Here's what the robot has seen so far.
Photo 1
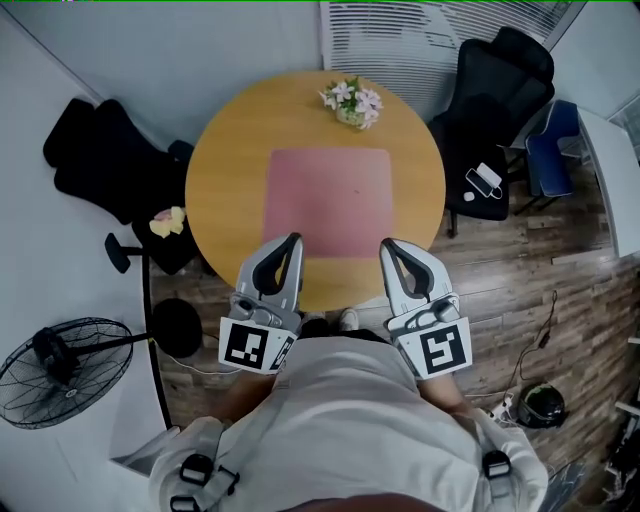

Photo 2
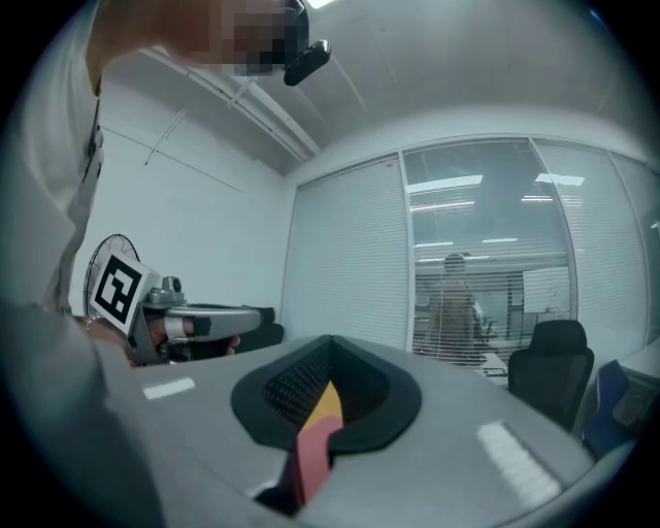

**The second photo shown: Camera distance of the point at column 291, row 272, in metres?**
About 1.39 m from the camera.

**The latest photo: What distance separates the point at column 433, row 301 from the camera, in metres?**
It's 0.78 m away.

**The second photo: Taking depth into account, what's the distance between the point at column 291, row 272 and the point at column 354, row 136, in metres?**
Close to 1.49 m.

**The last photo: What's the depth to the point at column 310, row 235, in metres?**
The depth is 1.37 m.

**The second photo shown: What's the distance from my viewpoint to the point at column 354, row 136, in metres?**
Its depth is about 1.33 m.

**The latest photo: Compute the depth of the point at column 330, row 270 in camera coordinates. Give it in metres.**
It's 1.19 m away.

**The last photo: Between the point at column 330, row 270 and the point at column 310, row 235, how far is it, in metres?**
approx 0.41 m

